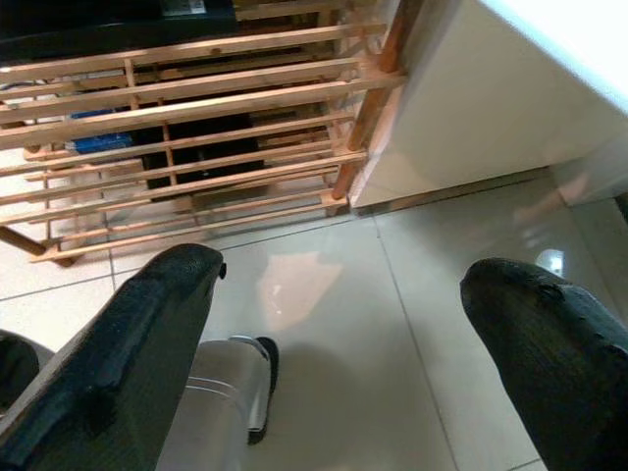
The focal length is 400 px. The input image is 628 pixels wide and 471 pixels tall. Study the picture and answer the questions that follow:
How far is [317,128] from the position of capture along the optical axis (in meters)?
0.778

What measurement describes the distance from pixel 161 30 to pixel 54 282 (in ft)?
1.863

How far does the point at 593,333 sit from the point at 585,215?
0.989 meters

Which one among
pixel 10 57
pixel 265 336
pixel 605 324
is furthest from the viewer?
pixel 265 336

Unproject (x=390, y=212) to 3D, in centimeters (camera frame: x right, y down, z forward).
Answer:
(15.8, -3.9, 83.2)

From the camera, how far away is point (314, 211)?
818 millimetres

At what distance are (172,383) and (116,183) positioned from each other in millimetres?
619

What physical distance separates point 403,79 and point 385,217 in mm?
411

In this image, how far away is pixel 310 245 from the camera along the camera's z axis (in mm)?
795

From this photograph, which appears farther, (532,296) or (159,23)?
(159,23)

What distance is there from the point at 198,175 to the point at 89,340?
0.693 metres

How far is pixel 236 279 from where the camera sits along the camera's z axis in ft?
2.510

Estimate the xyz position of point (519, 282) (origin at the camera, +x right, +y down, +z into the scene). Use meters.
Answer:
(0.041, 0.010, 0.080)

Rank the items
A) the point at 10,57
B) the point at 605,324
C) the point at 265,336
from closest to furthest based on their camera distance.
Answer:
1. the point at 605,324
2. the point at 10,57
3. the point at 265,336

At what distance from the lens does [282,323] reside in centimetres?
74.9

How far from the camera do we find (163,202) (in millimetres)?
785

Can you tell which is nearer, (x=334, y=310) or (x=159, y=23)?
(x=159, y=23)

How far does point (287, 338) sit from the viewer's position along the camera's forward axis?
0.741 meters

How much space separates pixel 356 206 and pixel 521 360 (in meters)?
0.742

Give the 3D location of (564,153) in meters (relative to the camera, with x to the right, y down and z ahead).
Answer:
(0.525, -0.163, 0.830)

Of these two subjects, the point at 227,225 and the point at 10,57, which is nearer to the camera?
the point at 10,57

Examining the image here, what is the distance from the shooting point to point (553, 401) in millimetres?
72

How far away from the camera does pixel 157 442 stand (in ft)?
0.244
